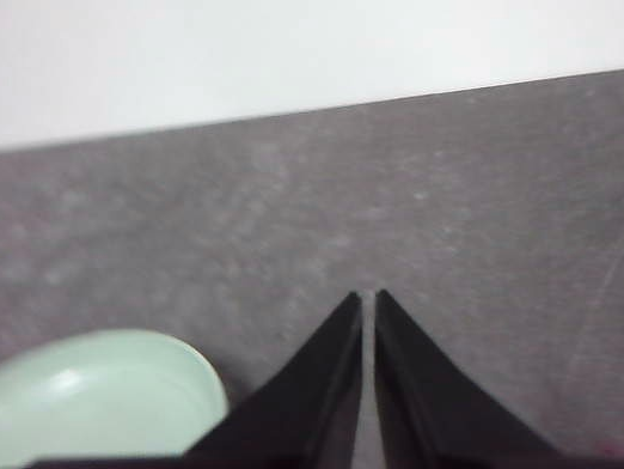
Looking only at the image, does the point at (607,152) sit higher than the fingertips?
Yes.
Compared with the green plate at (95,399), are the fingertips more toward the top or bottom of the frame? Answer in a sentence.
The fingertips are closer to the top edge than the green plate at (95,399).
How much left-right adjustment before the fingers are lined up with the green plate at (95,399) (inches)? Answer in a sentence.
Lining my fingers up with the green plate at (95,399) takes a sideways move of 6.5 inches to the left.
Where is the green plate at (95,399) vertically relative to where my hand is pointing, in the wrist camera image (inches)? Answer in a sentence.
In the eye-in-hand camera, the up/down gap between the gripper's aim and the green plate at (95,399) is 6.7 inches down.
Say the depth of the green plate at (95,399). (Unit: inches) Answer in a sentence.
Relative to the camera, the green plate at (95,399) sits at a depth of 12.9 inches.
